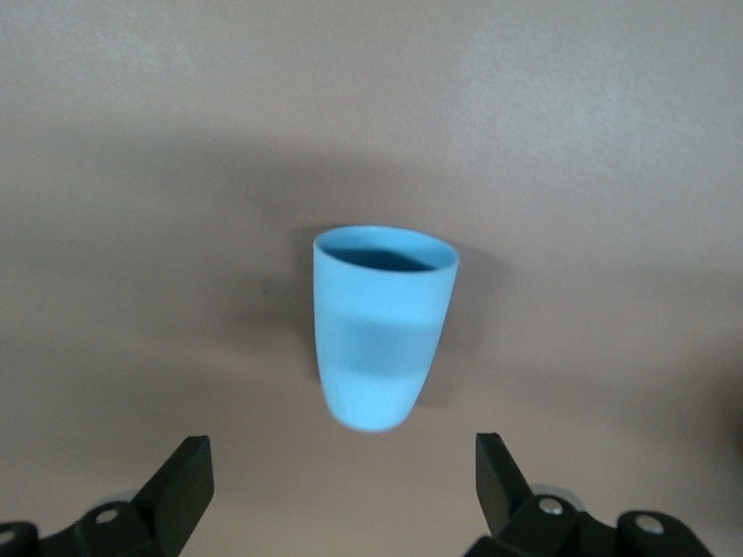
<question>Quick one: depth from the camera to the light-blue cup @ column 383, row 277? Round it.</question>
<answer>About 20 centimetres.</answer>
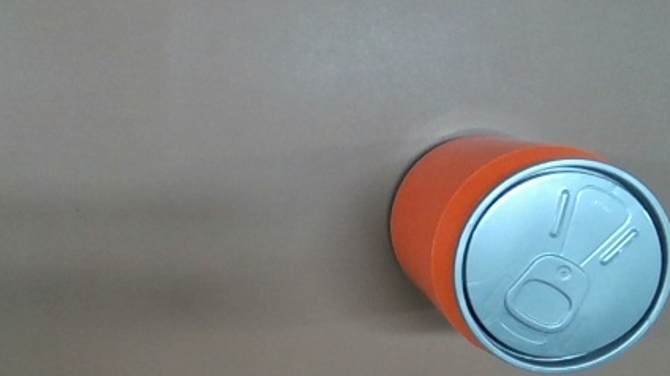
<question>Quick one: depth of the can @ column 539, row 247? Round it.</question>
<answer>About 44 centimetres.</answer>
